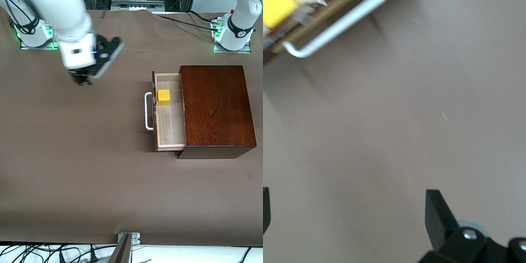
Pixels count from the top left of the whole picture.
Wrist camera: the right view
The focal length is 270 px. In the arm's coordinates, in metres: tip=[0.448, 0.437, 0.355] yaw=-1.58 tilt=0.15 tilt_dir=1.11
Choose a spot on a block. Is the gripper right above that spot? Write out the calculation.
Block: at (272, 0)
Going straight down, the gripper lands at: (384, 119)
Offset right in the picture ≈ -0.141 m
Offset up in the picture ≈ 0.185 m
Picture right, in the arm's axes = (cos(yaw), sin(yaw)) = (cos(-1.58), sin(-1.58)) = (-0.009, -1.000)
Picture up, in the arm's axes = (-sin(yaw), cos(yaw)) = (1.000, -0.009)
Move = offset right × picture right + offset up × picture up = -0.141 × (-0.009, -1.000) + 0.185 × (1.000, -0.009) = (0.186, 0.139) m
New position = tip + move = (0.448, 0.437) + (0.186, 0.139) = (0.634, 0.576) m
Length of the move = √(0.186² + 0.139²) = 0.232 m
Lined up (within 0.02 m)? 0.232 ≥ 0.02, so no
